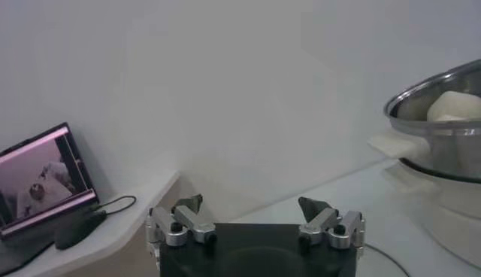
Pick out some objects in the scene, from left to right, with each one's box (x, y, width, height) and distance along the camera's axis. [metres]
1. black computer mouse: [54, 211, 53, 39], 0.473 m
2. metal steamer pot: [384, 59, 97, 124], 0.278 m

